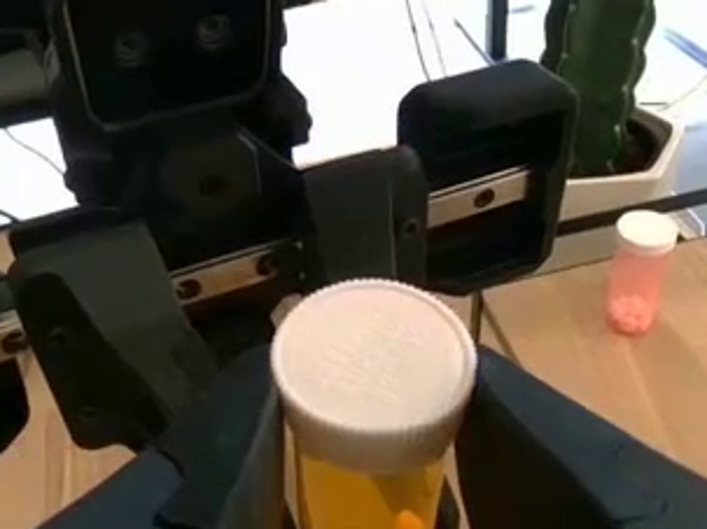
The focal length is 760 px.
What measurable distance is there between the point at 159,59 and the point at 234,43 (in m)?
0.016

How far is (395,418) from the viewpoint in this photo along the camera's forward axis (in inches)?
3.52

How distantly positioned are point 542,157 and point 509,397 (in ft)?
0.371

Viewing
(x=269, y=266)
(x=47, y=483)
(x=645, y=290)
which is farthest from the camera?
(x=47, y=483)

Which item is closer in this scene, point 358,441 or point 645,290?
point 358,441

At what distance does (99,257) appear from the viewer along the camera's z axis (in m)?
0.149

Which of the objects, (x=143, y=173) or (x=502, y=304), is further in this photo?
(x=502, y=304)

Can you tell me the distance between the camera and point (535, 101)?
18.4 cm

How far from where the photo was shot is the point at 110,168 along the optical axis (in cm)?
16.0

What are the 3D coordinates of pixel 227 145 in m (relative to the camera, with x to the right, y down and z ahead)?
(-0.028, -0.026, 0.165)

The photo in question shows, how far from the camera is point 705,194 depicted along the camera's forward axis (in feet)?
1.513

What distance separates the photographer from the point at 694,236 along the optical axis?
1.445 feet

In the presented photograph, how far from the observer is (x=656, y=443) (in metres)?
0.340

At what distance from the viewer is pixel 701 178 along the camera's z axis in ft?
7.077

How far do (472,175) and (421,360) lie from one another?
0.103m

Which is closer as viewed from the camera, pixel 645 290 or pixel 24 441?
pixel 645 290

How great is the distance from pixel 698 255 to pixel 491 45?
241.3 cm

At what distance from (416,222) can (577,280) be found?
0.276 metres

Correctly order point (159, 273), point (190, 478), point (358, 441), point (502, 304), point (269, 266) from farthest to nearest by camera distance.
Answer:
1. point (502, 304)
2. point (269, 266)
3. point (159, 273)
4. point (358, 441)
5. point (190, 478)

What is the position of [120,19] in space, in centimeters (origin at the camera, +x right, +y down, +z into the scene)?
(-4.5, -4.7, 14.2)

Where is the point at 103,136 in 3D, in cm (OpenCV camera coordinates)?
(-5.3, -2.7, 15.7)

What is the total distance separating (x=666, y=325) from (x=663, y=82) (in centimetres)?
240.4

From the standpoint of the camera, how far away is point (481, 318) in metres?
0.428
